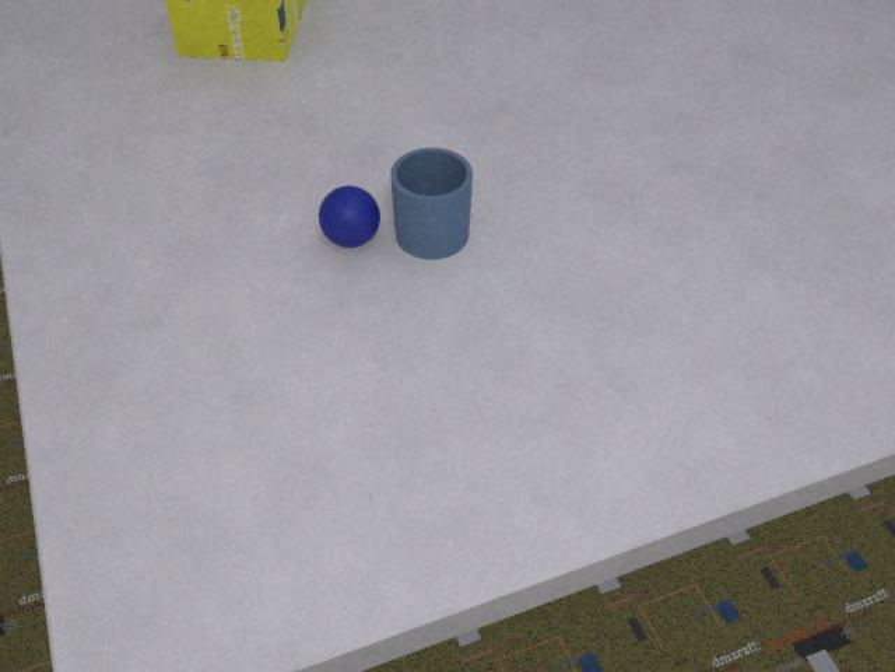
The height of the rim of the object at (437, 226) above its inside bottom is 49 millimetres.
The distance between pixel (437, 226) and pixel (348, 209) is 56 millimetres.
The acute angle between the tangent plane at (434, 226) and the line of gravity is 1°.
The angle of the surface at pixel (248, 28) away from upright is 0°.
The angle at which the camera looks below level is 48°.
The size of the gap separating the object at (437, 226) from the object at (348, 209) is 9 millimetres.
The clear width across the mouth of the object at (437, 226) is 44 millimetres.
